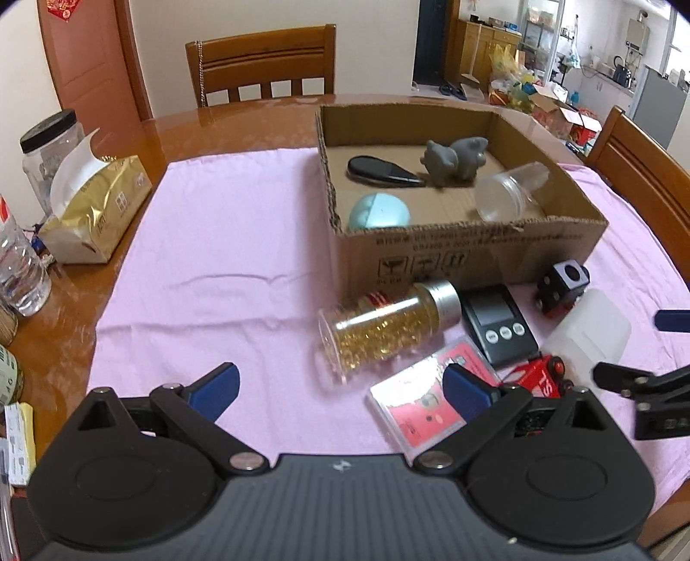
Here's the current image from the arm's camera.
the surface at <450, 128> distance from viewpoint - 38.3 centimeters
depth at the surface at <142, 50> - 130.1 centimeters
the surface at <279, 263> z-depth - 27.6 centimeters
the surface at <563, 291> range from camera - 21.1 centimeters
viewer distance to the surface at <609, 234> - 31.6 centimeters
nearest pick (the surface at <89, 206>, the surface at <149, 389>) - the surface at <149, 389>
